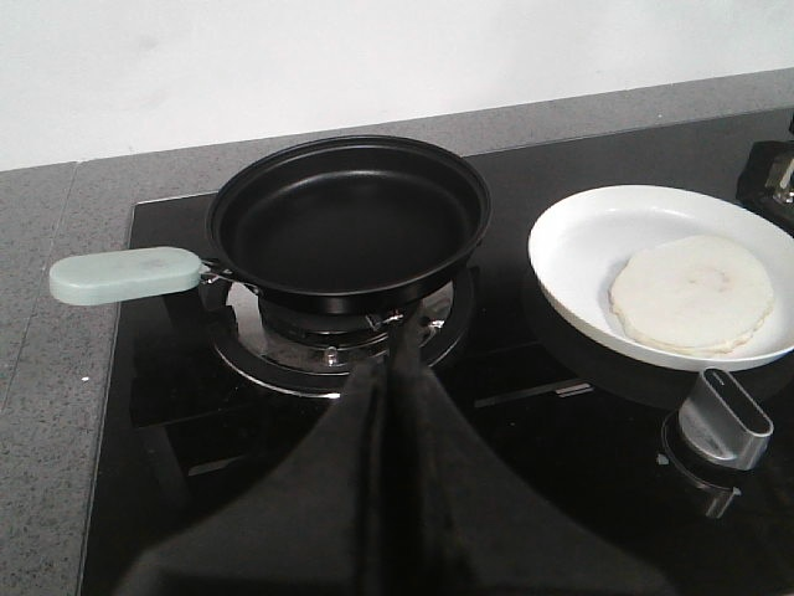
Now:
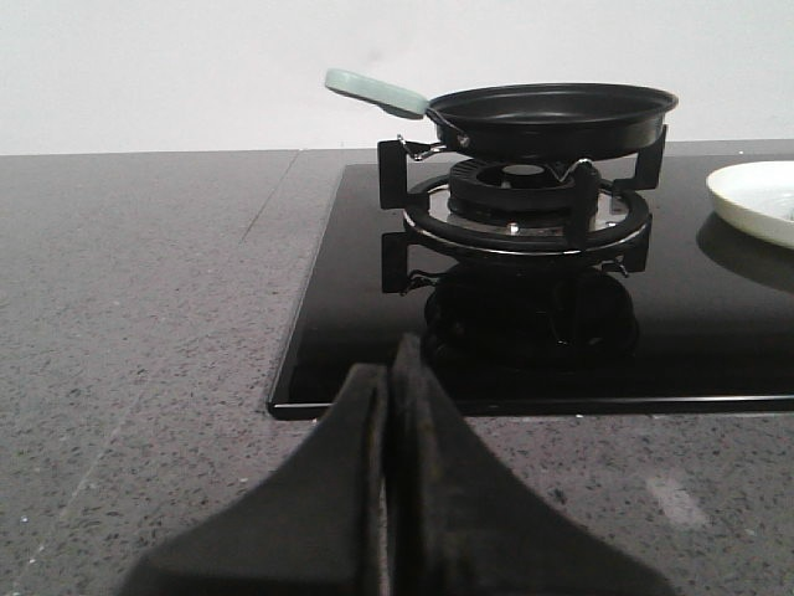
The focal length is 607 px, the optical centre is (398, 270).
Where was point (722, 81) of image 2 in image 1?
[548, 39]
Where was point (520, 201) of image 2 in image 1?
[333, 323]
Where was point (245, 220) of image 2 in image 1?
[8, 349]
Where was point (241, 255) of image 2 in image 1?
[6, 438]
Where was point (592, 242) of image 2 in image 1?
hidden
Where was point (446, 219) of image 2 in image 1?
[256, 341]
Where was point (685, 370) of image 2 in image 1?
out of view
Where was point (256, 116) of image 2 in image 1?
[7, 131]
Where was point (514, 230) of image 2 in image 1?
[331, 357]
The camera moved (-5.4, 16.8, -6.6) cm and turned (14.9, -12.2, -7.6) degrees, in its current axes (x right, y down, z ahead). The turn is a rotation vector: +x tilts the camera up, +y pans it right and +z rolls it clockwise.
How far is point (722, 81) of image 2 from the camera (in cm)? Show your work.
Same point in image 1: (548, 39)
Lens distortion: small
Corrected for the turn = (548, 39) rotated by (-14.9, 12.2, 7.6) degrees = (702, 226)
Parallax in y = 226 - 81 = 145 px
Pixels from centre = 226 - 270 = -44 px
Depth = (focal length * move down - pixels from centre * move ahead) / parallax = (607 * 16.8 - (-44) * (-6.6)) / 145 = (10197.6 - 290.4) / 145 = 9907.2 / 145 = 68.3 cm
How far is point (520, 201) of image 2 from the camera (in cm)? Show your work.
Same point in image 1: (333, 323)
Lens distortion: small
Corrected for the turn = (333, 323) rotated by (-14.9, 12.2, 7.6) degrees = (445, 489)
Parallax in y = 489 - 201 = 288 px
Pixels from centre = 489 - 270 = 219 px
Depth = (focal length * move down - pixels from centre * move ahead) / parallax = (607 * 16.8 - 219 * (-6.6)) / 288 = (10197.6 - (-1445.4)) / 288 = 11643 / 288 = 40.4 cm
